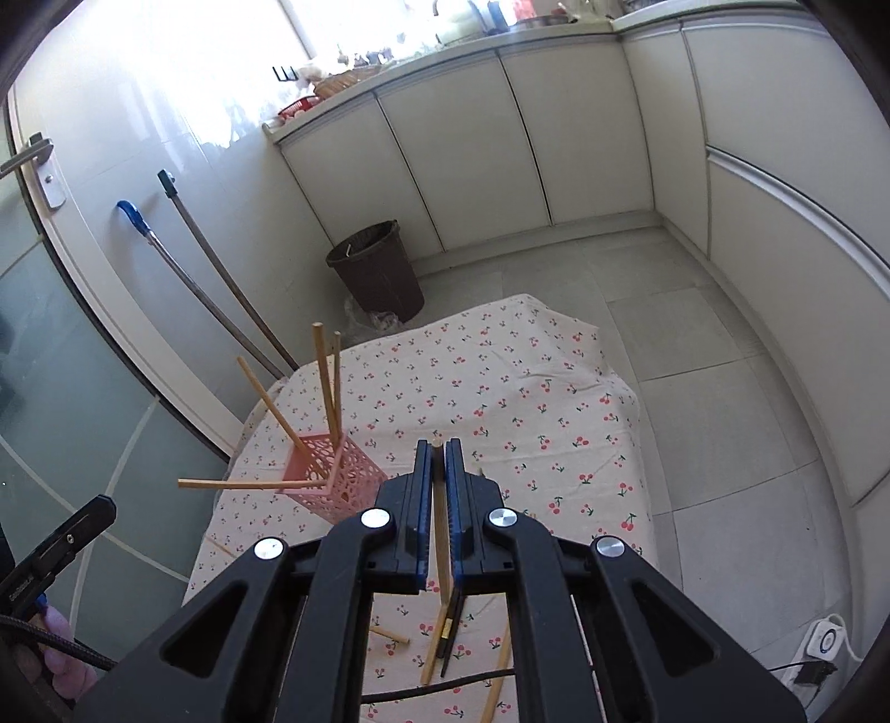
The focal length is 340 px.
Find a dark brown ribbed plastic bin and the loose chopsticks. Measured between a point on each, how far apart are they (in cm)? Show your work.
Dark brown ribbed plastic bin: at (376, 267), depth ≈ 99.1 cm
Loose chopsticks: at (440, 640), depth ≈ 24.0 cm
Gap across the image ≈ 58.1 cm
Depth gap = 99.1 − 24.0 = 75.1 cm
Distance = √(gap across the image² + depth gap²) = √(58.1² + 75.1²) = 95.0 cm
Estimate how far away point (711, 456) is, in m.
0.471
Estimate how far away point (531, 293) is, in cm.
101.6
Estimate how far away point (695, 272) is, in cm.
79.9
